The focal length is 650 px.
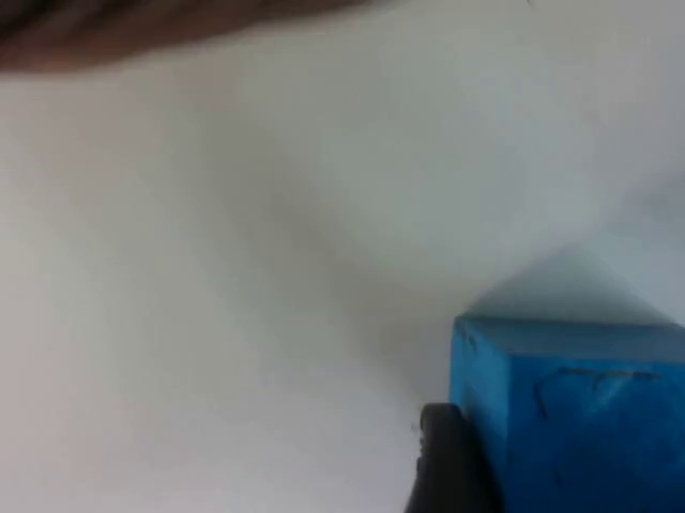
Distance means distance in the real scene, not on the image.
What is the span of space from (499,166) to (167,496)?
0.10 meters

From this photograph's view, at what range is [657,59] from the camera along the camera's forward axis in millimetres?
136

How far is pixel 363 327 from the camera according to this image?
0.460ft

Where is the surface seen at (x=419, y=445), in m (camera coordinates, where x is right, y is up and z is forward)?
(0.011, -0.026, 0.098)

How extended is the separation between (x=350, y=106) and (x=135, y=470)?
0.09 meters

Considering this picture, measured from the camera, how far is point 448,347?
0.14 meters

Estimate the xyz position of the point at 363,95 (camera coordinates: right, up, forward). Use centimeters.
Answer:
(0.3, 3.6, 13.7)

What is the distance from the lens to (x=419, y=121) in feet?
0.45

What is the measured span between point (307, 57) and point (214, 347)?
6.4 centimetres

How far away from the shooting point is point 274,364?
14.1cm

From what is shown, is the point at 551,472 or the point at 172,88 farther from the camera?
the point at 172,88

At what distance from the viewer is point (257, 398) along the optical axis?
0.464ft

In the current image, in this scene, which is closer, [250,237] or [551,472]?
[551,472]

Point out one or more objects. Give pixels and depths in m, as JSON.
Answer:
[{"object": "blue cube", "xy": [574, 410], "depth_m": 0.092}]

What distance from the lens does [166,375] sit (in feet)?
0.46

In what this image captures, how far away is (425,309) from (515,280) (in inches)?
0.78

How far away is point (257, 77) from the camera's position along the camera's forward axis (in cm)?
13.7
